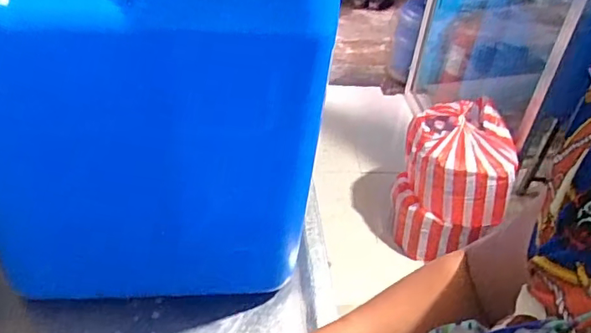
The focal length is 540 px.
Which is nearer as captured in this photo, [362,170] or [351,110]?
[362,170]

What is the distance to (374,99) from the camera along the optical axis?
2.593 meters

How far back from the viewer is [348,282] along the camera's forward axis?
5.531 feet

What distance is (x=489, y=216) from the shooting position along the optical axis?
1.676 meters

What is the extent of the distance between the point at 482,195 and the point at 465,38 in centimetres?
143.3

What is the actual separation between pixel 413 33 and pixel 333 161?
3.075 feet

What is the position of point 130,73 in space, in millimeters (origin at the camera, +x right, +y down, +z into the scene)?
(-130, -74, 428)

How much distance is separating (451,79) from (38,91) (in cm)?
243.6

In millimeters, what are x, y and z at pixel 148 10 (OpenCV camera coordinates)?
(-106, -113, 393)

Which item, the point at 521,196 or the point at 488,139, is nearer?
the point at 488,139

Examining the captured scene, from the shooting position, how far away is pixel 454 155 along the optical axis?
158.5cm

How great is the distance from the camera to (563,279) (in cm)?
28.1

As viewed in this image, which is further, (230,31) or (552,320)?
(230,31)

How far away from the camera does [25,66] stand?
40.8cm

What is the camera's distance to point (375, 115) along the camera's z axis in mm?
2476

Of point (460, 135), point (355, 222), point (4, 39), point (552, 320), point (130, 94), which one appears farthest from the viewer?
point (355, 222)

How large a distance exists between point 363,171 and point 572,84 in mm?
828

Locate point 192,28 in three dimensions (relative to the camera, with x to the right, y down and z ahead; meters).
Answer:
(-0.074, -0.100, 0.390)

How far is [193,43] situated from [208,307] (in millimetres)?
330

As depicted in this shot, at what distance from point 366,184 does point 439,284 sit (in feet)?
5.387

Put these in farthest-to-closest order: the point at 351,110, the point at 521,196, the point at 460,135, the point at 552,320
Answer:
the point at 351,110, the point at 521,196, the point at 460,135, the point at 552,320

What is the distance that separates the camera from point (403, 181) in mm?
1754

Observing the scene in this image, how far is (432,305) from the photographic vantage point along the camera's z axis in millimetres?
465
